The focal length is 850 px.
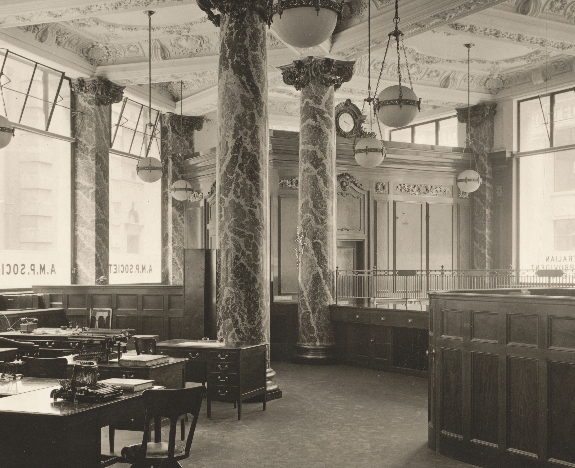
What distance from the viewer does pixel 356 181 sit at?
1707 centimetres

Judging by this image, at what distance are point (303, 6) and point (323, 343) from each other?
8.85 meters

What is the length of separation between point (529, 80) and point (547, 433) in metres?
12.9

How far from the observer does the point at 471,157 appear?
62.3 feet

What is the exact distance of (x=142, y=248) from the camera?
20088mm

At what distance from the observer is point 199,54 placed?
52.0 ft

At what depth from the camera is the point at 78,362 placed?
19.0 ft

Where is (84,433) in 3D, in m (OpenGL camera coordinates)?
(-1.26, -1.23, -5.34)

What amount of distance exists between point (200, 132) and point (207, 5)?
11180mm

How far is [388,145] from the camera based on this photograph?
56.4 ft

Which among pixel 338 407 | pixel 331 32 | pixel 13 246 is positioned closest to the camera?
pixel 331 32

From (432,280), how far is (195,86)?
22.2ft

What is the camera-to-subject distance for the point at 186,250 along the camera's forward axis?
11687mm

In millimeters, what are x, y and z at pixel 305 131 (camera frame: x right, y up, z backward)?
(284, 1682, -13835)

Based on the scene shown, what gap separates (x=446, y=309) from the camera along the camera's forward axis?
761 cm

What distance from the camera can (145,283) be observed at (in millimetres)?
16359

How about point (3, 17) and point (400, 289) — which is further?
point (400, 289)

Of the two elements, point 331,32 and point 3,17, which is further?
point 3,17

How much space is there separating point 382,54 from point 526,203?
5.11 metres

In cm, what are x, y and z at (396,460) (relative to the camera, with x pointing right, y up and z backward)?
(91, -189, -737)

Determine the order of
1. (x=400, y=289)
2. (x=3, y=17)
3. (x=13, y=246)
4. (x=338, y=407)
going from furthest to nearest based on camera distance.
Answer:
(x=400, y=289)
(x=13, y=246)
(x=3, y=17)
(x=338, y=407)

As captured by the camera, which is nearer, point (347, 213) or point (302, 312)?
point (302, 312)

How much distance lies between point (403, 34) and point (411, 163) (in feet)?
21.6
